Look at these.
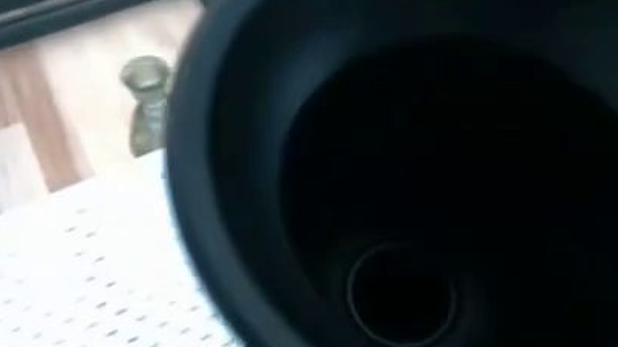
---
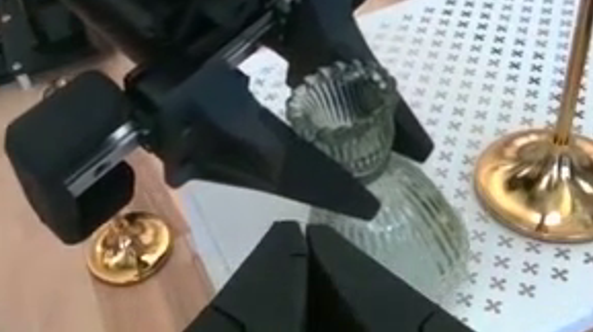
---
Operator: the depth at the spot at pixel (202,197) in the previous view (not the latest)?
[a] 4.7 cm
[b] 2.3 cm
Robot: a
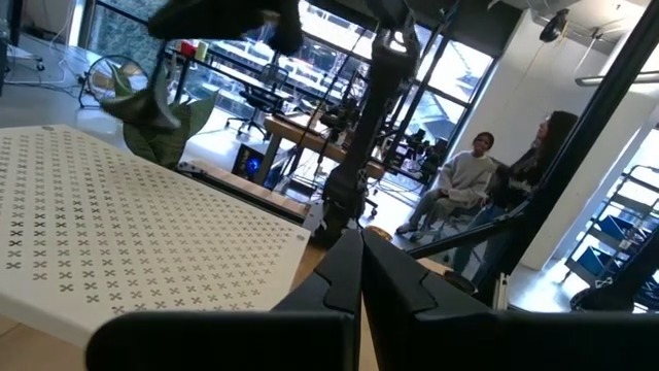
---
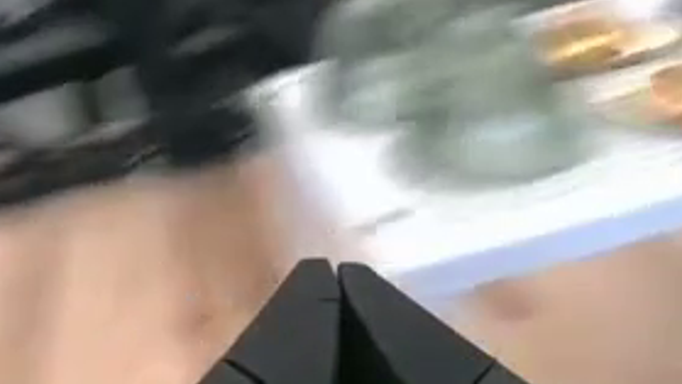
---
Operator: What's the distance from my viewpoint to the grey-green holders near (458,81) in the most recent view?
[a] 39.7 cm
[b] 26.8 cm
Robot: b
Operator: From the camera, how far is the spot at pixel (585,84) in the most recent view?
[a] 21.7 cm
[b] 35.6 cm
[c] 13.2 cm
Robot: b
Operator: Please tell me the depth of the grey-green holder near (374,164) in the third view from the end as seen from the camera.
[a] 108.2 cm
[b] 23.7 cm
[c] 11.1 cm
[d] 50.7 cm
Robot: b
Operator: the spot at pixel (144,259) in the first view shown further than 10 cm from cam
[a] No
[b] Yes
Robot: b
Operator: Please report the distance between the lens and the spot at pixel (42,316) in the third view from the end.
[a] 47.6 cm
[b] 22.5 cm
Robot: a
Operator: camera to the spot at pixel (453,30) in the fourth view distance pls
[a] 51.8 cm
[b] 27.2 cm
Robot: b
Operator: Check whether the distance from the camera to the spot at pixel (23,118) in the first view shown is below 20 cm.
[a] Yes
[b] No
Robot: b
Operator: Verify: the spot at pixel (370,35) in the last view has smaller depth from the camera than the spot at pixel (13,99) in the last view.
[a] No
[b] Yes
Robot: b
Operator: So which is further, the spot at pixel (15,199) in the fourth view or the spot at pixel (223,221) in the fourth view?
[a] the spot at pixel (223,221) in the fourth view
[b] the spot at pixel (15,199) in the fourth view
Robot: b
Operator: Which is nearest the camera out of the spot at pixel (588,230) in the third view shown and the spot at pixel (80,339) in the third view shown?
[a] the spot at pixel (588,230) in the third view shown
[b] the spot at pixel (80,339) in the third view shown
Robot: b
